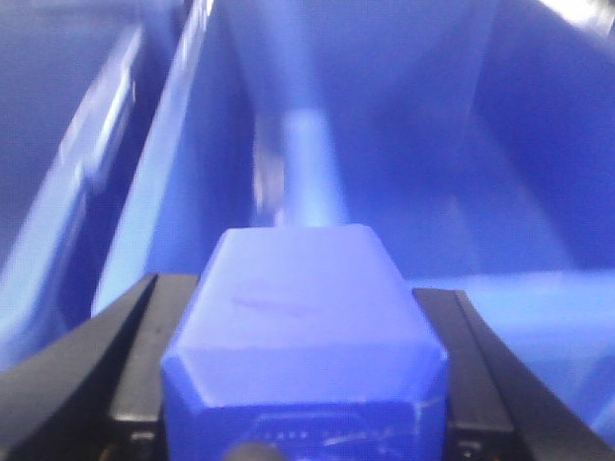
The z-distance from the camera to point (446,38) is 58.0 cm.
Seen from the camera, point (345,287) lies at a depth of 9.2 cm.
Point (22,392) and point (472,449) sit about 6.4 cm from each other.
The nearer to the camera, of point (66,152) and point (98,326), is point (98,326).
Relative to the camera, point (472,449) sits at a depth of 7.3 cm.
The real-world distance between point (98,326) and point (446,38) is approximately 58.7 cm.
Depth-wise, of point (97,218) and point (22,392), the nearer is point (22,392).
